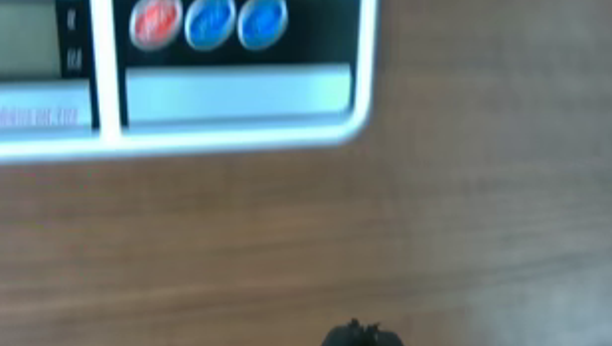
depth of the surface at x=408, y=345
Answer: 0.242 m
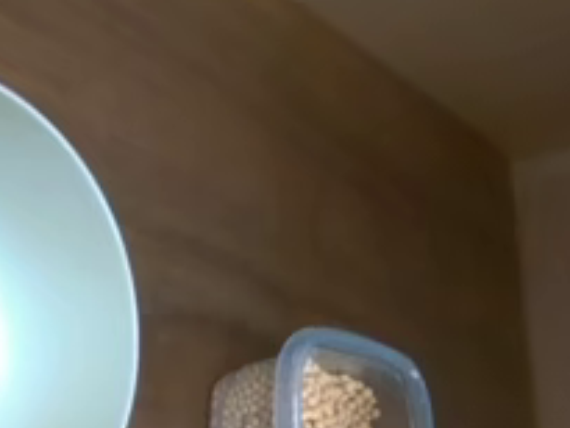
depth of the surface at x=20, y=162
Answer: 0.339 m
